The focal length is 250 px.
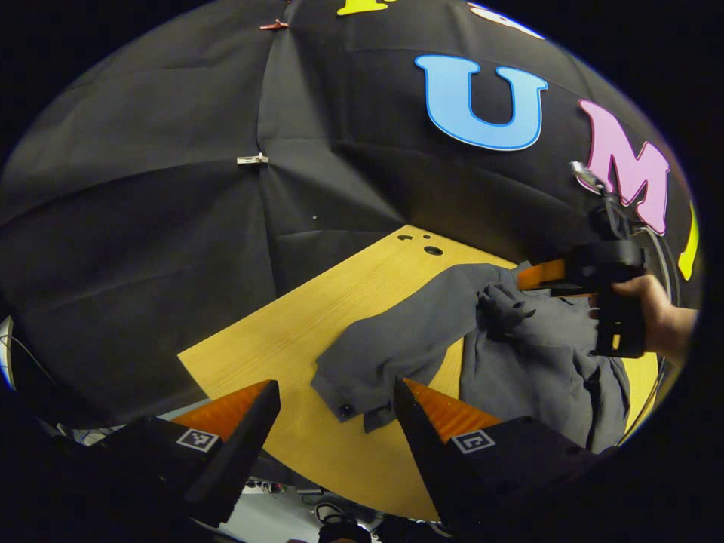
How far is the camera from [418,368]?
10.96 inches

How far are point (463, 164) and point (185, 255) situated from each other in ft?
2.627

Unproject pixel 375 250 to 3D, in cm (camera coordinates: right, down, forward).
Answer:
(3.5, -6.4, 62.9)

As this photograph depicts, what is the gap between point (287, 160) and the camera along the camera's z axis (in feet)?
2.062

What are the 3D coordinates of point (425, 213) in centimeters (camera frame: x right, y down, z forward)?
(20.5, -20.9, 72.8)

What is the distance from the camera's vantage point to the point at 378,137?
23.79 inches

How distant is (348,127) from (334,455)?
84.3 cm

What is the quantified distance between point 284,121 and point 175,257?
21.78 inches

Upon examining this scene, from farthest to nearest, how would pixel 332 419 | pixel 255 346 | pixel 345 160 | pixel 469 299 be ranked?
pixel 345 160, pixel 469 299, pixel 255 346, pixel 332 419

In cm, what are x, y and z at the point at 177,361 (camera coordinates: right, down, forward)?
(-64.7, 36.7, 61.6)

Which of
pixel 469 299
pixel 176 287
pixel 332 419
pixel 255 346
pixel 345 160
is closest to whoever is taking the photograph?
pixel 332 419

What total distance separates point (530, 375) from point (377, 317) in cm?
28.0

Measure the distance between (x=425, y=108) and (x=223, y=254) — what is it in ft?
2.403

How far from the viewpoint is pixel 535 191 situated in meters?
0.456

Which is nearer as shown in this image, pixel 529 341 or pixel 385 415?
pixel 385 415

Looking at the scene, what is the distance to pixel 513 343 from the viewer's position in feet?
1.117

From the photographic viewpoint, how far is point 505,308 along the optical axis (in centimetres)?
35.2

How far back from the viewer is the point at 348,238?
33.18 inches

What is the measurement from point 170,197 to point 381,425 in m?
0.692

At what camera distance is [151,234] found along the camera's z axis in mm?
441

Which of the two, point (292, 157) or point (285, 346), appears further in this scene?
point (292, 157)

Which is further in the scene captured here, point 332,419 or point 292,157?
point 292,157

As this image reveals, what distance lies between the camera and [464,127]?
0.454 m
